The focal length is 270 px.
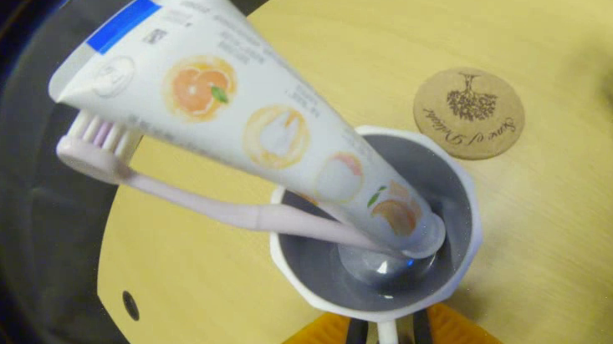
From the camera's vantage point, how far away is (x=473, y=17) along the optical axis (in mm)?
175

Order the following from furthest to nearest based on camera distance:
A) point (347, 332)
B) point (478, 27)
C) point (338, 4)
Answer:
point (338, 4) → point (478, 27) → point (347, 332)

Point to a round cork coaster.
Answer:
(469,113)

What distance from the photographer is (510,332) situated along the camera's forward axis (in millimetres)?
108

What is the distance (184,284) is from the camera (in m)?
0.23

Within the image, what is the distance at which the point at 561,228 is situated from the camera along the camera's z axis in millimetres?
113

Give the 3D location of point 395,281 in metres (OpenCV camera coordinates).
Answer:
(0.044, 0.066, 0.124)

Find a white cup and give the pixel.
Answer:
[460, 253]

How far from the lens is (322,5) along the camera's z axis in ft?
0.81

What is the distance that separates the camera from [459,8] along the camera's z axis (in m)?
0.18

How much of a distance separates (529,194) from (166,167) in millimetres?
342

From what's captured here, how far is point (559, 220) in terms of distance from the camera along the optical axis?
0.377 ft

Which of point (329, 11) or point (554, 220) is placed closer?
point (554, 220)

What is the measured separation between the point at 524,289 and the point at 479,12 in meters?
0.28

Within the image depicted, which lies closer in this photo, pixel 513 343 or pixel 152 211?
pixel 513 343

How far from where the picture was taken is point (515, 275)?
0.12m

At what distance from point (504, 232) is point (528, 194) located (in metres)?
0.04

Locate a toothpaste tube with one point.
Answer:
(238, 107)

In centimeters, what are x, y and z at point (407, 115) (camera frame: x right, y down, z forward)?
(7.1, -4.7, 17.8)

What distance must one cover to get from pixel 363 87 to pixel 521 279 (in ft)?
0.65

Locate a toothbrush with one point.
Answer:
(180,194)
